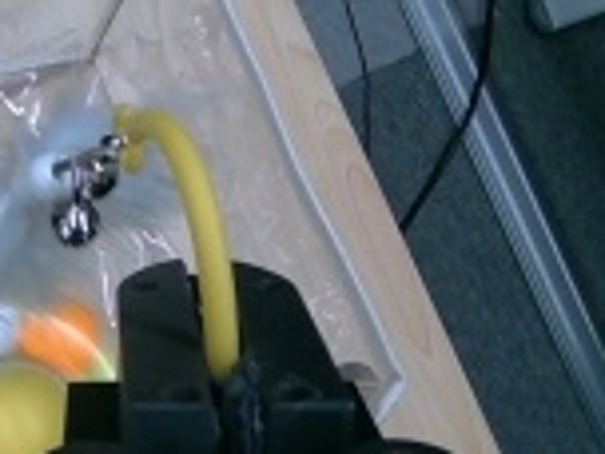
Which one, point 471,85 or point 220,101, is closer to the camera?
point 220,101

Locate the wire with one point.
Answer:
[204, 240]

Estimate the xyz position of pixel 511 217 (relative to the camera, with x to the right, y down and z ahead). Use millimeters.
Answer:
(318, -14, 1460)

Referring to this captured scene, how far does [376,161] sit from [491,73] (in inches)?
10.13

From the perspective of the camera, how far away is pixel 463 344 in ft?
4.59

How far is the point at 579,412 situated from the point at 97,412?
1472 mm

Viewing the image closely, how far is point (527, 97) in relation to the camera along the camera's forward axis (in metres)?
1.51

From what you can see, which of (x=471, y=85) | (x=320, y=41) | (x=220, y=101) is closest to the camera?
(x=220, y=101)

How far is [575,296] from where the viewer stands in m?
1.49

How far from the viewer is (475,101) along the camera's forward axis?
1.46 meters

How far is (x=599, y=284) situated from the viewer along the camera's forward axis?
4.946 ft

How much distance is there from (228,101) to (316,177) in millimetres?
77

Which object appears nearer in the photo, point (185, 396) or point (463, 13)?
point (185, 396)

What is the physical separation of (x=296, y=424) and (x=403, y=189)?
1.32 meters

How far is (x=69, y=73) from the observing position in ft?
1.72

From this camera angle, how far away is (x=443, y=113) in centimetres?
143.9

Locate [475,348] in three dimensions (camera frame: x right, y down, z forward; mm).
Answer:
(258, 189, 1408)

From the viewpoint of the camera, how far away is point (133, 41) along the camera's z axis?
0.54m
